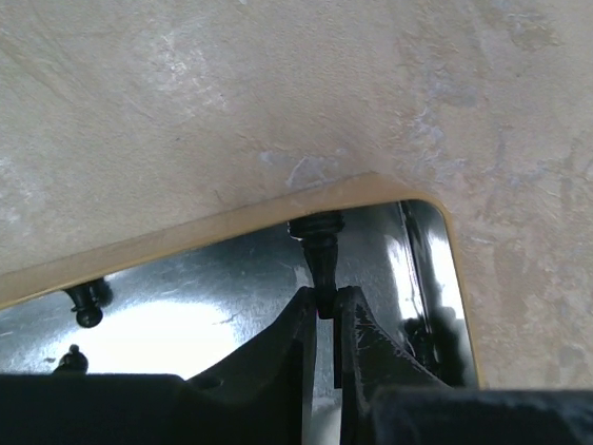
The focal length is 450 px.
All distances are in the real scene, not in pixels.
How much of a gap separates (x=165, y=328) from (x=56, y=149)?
2.88 inches

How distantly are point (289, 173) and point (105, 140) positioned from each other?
64 millimetres

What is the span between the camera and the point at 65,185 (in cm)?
16.6

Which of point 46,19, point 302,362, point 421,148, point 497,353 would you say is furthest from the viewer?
point 497,353

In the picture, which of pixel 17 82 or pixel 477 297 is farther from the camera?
pixel 477 297

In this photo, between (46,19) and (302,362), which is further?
(46,19)

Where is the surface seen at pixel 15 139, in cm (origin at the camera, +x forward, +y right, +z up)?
(16.2, -9.2, 2.7)

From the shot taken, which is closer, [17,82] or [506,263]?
[17,82]

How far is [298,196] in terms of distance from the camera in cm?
17.2

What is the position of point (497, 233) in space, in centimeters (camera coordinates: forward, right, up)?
(19.0, 8.9, -0.5)

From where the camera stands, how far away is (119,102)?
0.163 metres

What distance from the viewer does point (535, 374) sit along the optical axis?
0.206 meters

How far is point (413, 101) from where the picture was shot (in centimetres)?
17.5

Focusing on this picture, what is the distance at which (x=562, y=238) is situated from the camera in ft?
0.640

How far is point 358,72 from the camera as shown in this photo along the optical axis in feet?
0.560

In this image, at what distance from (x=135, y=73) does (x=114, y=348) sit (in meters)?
0.099

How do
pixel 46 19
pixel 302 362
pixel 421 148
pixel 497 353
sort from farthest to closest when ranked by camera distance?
1. pixel 497 353
2. pixel 421 148
3. pixel 46 19
4. pixel 302 362

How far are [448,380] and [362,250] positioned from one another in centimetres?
6.6

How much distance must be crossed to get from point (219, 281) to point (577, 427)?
155 millimetres

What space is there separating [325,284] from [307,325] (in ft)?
0.082

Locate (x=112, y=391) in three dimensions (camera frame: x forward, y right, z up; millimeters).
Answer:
(35, -13, -12)

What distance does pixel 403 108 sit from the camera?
175mm

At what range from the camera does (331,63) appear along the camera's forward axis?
0.554 ft
